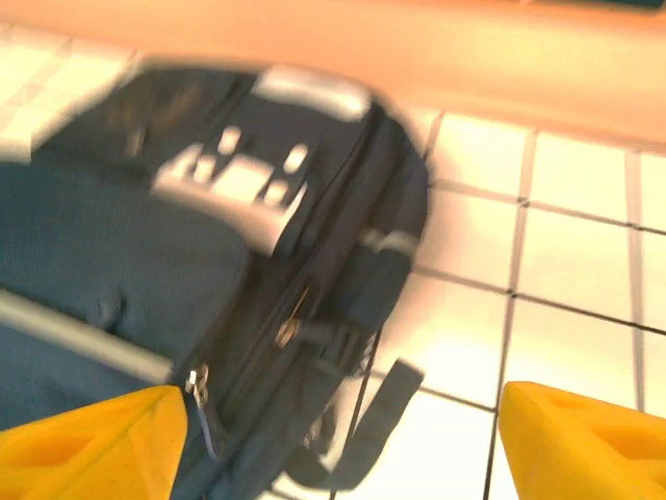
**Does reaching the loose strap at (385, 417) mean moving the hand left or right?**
right

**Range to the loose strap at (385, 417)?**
0.305 metres

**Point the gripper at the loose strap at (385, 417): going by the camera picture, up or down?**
down

